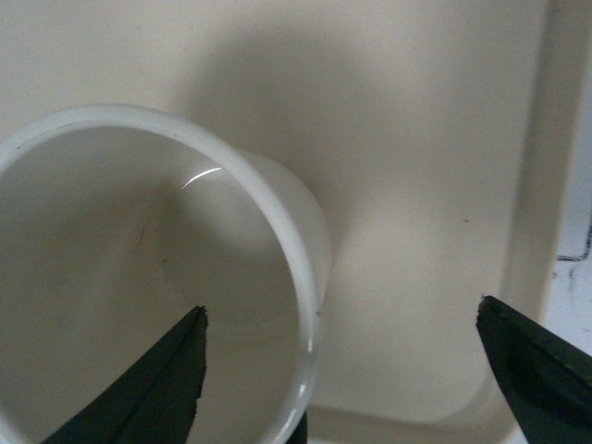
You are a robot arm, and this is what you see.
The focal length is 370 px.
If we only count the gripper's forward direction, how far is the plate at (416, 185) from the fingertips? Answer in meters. 0.066 m along the approach axis.
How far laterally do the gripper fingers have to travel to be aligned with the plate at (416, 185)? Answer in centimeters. 4.2 cm right, more or less.
